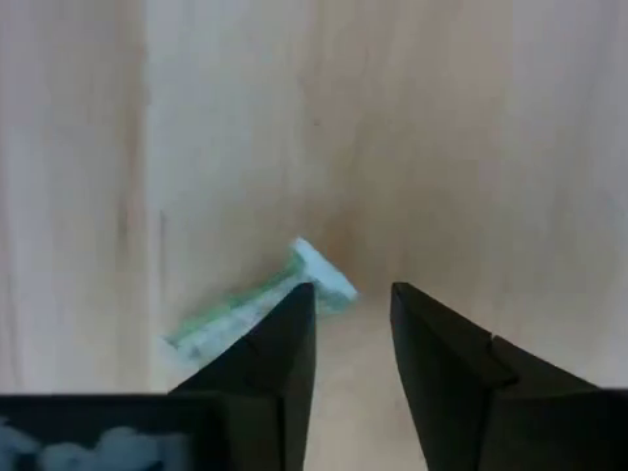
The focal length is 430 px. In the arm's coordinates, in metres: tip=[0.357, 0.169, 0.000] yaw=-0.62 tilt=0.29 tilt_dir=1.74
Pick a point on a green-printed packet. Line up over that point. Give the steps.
Green-printed packet: pixel (257, 301)
Where the gripper would land: (366, 300)
Offset right in the picture ≈ -0.029 m
Offset up in the picture ≈ -0.001 m
Picture right, in the arm's axes = (cos(yaw), sin(yaw)) = (cos(-0.62), sin(-0.62)) = (0.814, -0.581)
Picture up, in the arm's axes = (-sin(yaw), cos(yaw)) = (0.581, 0.814)
Move = offset right * picture right + offset up * picture up = -0.029 * (0.814, -0.581) + (-0.001) * (0.581, 0.814) = (-0.024, 0.016) m
Goal = tip + move = (0.357, 0.169) + (-0.024, 0.016) = (0.333, 0.185) m
Length of the move = sqrt((-0.024)^2 + 0.016^2) = 0.029 m
Lined up already (within 0.02 m)? 0.029 >= 0.02, so no
